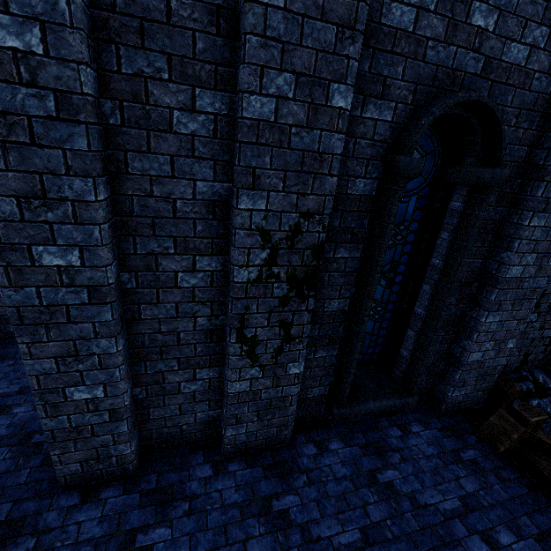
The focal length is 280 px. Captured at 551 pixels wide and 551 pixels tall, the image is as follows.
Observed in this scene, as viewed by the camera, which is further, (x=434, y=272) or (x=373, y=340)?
(x=373, y=340)

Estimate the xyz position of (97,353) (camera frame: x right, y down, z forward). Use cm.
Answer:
(-176, 77, 279)

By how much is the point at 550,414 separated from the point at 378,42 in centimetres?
745

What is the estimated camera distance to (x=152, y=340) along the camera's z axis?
3.21 meters

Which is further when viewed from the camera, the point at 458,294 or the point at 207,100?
the point at 458,294

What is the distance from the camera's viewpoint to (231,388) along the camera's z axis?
11.3ft

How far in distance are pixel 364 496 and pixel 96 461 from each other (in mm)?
3323

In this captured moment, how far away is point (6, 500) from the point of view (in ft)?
10.5

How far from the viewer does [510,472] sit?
413 cm

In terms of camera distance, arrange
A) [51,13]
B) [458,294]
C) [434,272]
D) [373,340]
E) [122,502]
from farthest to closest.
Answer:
[373,340] > [458,294] > [434,272] > [122,502] > [51,13]

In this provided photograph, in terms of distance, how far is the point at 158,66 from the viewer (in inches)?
89.3

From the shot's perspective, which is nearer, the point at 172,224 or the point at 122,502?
the point at 172,224

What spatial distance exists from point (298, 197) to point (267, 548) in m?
3.72

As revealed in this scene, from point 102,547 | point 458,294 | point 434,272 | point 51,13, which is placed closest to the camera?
point 51,13

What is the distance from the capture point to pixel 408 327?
4472 mm

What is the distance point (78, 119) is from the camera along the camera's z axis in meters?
2.04

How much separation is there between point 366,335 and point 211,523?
3.27 meters

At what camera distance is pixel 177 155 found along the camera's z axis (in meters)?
2.55

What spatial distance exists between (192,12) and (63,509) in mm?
5067

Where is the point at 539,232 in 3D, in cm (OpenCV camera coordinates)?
(358, -59, 382)

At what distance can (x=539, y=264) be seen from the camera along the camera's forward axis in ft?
13.4

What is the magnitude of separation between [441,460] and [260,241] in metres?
4.28

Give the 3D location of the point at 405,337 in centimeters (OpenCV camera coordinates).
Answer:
(209, 100, 455)
